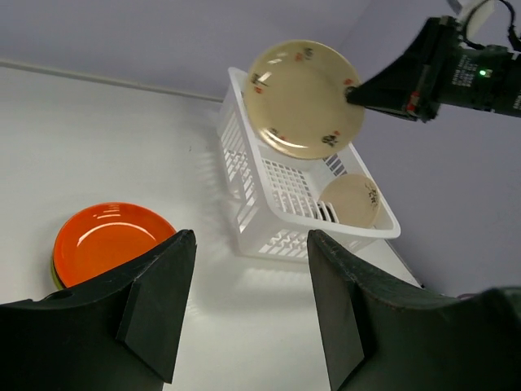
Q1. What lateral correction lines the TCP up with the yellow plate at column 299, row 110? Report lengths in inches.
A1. Right 2.1 in.

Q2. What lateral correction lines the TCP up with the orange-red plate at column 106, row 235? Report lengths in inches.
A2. Left 7.9 in.

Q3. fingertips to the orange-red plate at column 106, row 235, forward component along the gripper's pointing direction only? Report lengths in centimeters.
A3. 14.6 cm.

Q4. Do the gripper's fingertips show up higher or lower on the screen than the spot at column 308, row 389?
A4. Higher.

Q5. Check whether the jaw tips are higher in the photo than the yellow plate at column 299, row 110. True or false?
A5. False.

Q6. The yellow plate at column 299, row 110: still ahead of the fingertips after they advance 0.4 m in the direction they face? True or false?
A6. False.

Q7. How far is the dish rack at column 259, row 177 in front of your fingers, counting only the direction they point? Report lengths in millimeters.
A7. 251 mm.

